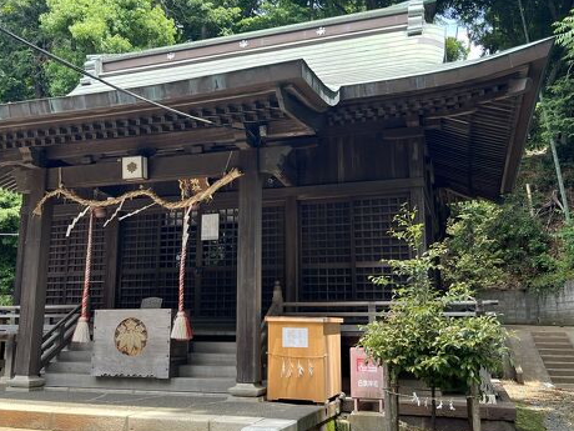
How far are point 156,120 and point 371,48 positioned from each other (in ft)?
19.5

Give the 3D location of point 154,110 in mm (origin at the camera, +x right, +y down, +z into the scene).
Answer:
(-1701, -1341, 6783)

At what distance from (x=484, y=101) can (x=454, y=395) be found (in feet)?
12.4

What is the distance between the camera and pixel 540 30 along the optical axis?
24.9m

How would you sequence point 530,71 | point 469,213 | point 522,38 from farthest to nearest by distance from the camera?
point 522,38, point 469,213, point 530,71

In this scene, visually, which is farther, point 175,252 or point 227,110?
point 175,252

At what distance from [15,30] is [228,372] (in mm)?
19911

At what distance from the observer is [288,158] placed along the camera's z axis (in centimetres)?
876

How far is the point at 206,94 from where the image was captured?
252 inches

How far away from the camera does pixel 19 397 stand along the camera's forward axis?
22.5 feet

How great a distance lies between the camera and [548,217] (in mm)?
22318

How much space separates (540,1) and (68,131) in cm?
2395

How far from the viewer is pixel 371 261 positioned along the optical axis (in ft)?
28.2

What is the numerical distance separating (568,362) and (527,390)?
2.76 m

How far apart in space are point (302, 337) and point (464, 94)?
148 inches

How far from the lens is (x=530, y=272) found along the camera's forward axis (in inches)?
801

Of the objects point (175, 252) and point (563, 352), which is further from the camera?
point (563, 352)

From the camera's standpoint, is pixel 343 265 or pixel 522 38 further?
pixel 522 38

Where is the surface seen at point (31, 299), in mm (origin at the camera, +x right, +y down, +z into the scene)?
(-3843, 1262, 7871)

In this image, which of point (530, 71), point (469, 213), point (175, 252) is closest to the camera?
point (530, 71)

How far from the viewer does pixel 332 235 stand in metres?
8.85

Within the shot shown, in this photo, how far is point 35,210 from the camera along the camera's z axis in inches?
316

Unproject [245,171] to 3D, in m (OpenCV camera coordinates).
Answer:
(-0.58, -0.60, 7.34)
